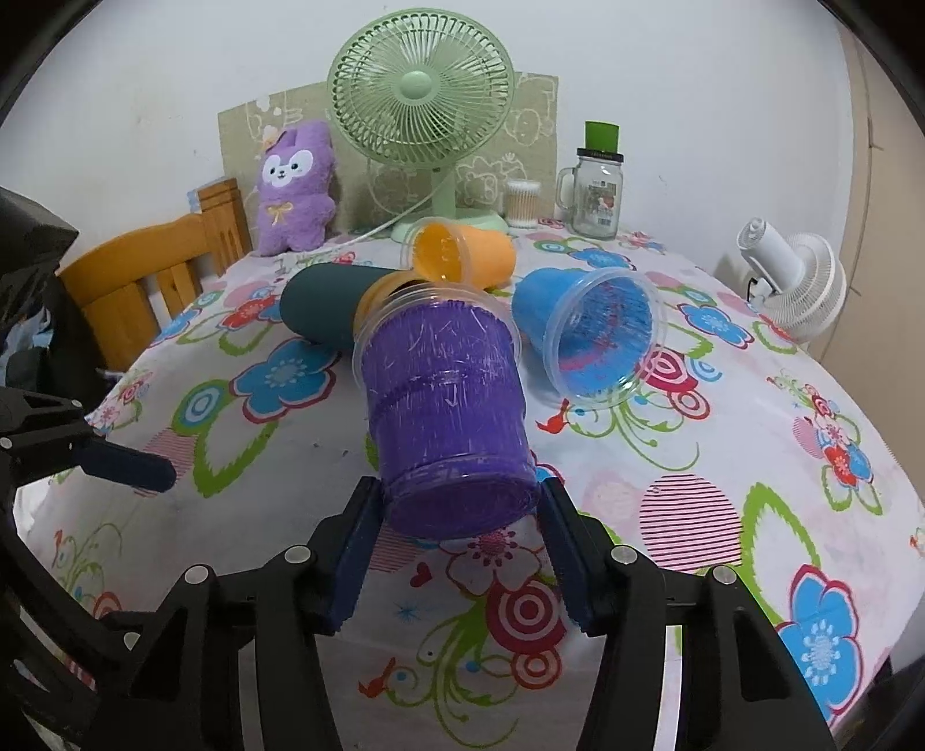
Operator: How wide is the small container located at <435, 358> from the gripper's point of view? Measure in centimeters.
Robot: 5.6 cm
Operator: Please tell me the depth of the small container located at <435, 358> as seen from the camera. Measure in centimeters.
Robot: 11.9 cm
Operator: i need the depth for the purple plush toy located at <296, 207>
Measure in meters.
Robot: 0.435 m
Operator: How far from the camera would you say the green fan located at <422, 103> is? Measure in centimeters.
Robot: 28.7 cm
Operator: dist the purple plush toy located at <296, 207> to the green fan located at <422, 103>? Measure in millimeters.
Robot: 253 mm
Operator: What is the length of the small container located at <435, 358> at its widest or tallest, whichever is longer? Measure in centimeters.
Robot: 9.6 cm
